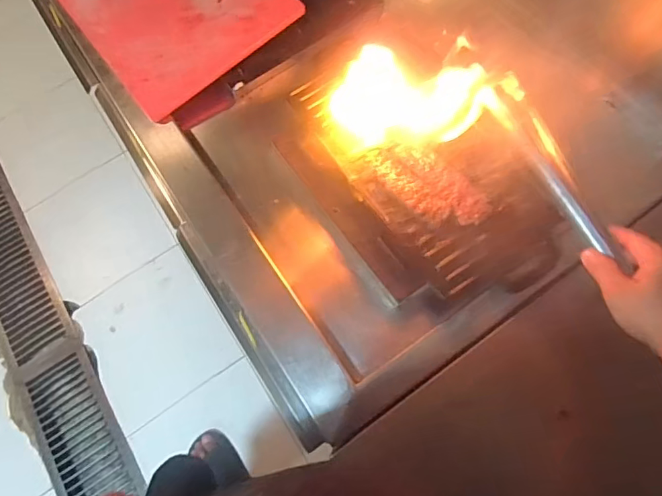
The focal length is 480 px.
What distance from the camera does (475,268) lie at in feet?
2.057

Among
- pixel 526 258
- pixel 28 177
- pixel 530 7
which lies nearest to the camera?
pixel 526 258

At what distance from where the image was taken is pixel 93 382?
1.333 m

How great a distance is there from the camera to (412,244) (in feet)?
2.078

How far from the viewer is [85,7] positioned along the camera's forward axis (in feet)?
2.509

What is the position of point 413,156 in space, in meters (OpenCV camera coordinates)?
(0.110, -0.123, 0.647)

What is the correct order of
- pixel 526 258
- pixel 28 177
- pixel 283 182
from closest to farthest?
pixel 526 258
pixel 283 182
pixel 28 177

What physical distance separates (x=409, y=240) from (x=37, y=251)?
4.257ft

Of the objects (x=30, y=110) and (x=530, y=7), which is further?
(x=30, y=110)

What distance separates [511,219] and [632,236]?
0.132 m

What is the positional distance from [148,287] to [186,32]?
890 mm

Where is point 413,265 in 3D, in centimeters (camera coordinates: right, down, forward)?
(10.4, 2.1, 63.4)

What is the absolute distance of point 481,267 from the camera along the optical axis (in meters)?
0.628

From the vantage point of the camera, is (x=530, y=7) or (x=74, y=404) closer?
(x=530, y=7)

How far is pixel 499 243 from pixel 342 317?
22.0 cm

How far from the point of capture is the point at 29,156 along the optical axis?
161.4cm

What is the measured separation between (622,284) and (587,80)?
421 millimetres

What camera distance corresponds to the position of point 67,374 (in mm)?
1356

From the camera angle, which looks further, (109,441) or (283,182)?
(109,441)

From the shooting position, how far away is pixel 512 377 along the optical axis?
31.78 inches

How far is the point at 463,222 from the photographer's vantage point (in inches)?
24.67

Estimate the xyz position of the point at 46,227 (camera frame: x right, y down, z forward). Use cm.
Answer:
(-84.5, -6.0, 138.3)

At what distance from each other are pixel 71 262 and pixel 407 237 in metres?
1.163
